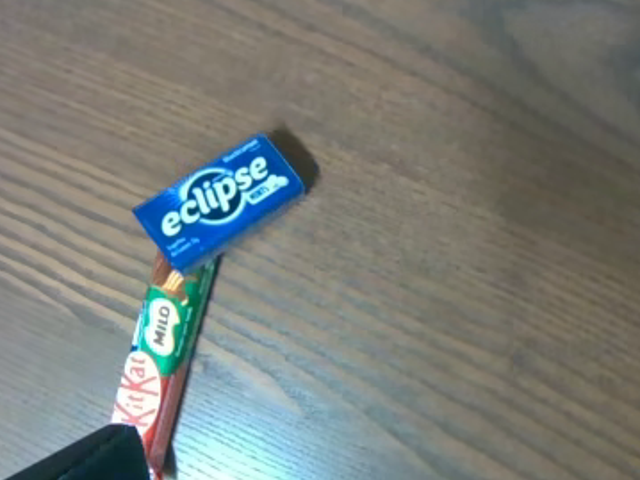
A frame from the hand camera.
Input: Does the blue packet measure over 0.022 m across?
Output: yep
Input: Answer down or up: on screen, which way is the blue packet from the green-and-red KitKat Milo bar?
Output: up
